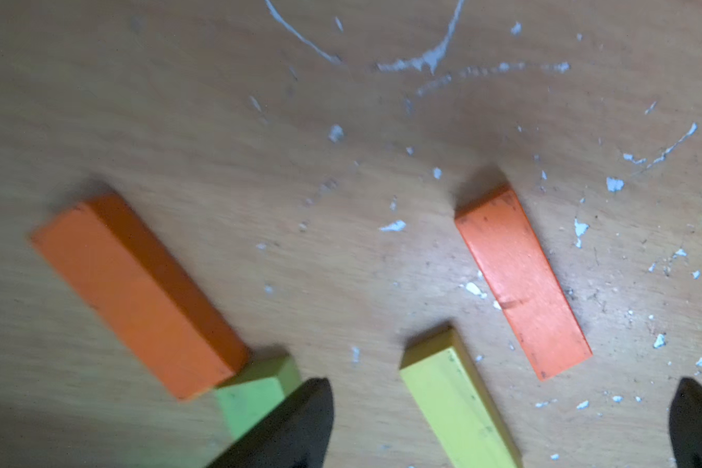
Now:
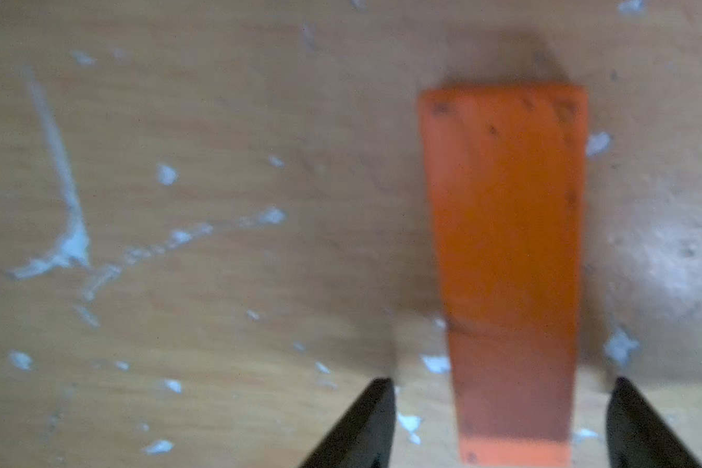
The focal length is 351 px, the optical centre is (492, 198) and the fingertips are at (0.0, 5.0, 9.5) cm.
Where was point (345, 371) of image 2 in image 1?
[556, 180]
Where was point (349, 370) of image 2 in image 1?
[559, 180]
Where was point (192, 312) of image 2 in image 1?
[481, 119]
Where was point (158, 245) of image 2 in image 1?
[486, 69]
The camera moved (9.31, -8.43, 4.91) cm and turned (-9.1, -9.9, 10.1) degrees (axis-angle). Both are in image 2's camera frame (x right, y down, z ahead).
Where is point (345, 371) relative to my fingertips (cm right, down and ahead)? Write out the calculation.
In image 1: (556, 180)
Lens distortion: small
Without the rotation = (556, 180) rotated by (9.1, 9.9, -10.1) degrees = (614, 104)
Disparity in x = 614 - 345 = 269 px
Pixels from centre = 614 - 492 = 122 px
Depth = (focal length · move right - pixels from centre · move ahead) / disparity = (351 · 9.31 - 122 · 4.91) / 269 = (3267.81 - 599.02) / 269 = 2668.79 / 269 = 9.9 cm
Right of the camera ≈ -4.2 cm
Down from the camera ≈ 4.6 cm
From the fingertips = (right, down, depth) - fingertips = (-4.2, 4.6, 9.9) - (0.0, 5.0, 9.5) = (-4.2, -0.4, 0.4) cm
If I closed now, would that point be between the fingertips? maybe
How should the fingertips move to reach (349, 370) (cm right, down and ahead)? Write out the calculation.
In image 1: (559, 180)
Lens distortion: small
Without the rotation = (559, 180) rotated by (9.1, 9.9, -10.1) degrees = (617, 103)
Disparity in x = 617 - 349 = 268 px
Pixels from centre = 617 - 492 = 125 px
Depth = (focal length · move right - pixels from centre · move ahead) / disparity = (351 · 9.31 - 125 · 4.91) / 268 = (3267.81 - 613.75) / 268 = 2654.06 / 268 = 9.9 cm
Right of the camera ≈ -4.0 cm
Down from the camera ≈ 4.6 cm
From the fingertips = (right, down, depth) - fingertips = (-4.0, 4.6, 9.9) - (0.0, 5.0, 9.5) = (-4.0, -0.4, 0.4) cm
If I closed now, would that point be between the fingertips? maybe
